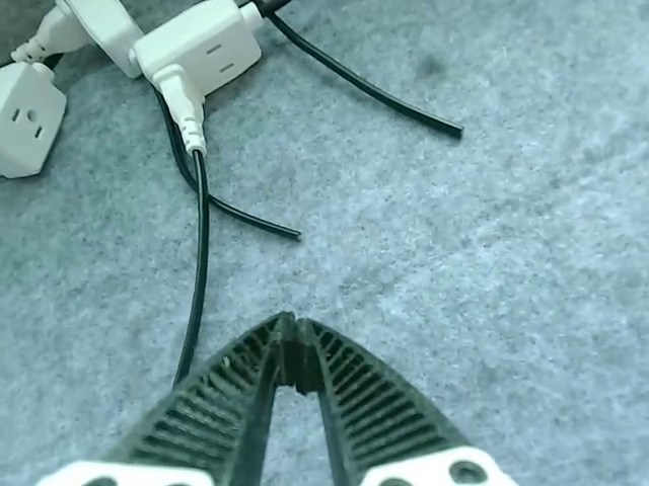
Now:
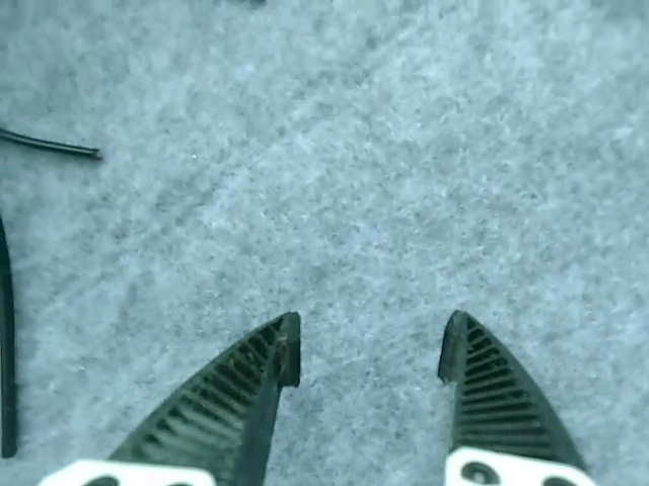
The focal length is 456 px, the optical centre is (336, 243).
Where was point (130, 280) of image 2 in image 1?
hidden
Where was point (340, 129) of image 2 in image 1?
[521, 248]
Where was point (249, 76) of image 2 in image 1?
[442, 195]
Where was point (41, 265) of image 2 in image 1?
[226, 321]
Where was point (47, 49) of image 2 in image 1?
[275, 153]
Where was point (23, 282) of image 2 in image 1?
[207, 333]
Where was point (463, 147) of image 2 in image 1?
[645, 282]
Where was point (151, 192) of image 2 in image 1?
[338, 276]
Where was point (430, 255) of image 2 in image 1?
[608, 380]
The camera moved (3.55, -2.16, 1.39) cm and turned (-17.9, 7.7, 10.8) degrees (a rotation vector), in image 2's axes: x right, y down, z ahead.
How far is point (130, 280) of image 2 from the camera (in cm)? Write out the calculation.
In image 1: hidden, so can't triangulate
Depth ≈ 14.7 cm
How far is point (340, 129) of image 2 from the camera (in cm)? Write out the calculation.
In image 1: (521, 248)
Lens distortion: small
With the camera's turn undone = (521, 248) rotated by (17.9, -7.7, -10.8) degrees = (445, 75)
Parallax in x = 445 - 340 = 105 px
Pixels from centre = 445 - 336 = 109 px
Depth = (focal length * move right - pixels from centre * move ahead) / parallax = (456 * 3.55 - 109 * 1.39) / 105 = (1618.8 - 151.51) / 105 = 1467.29 / 105 = 14.0 cm
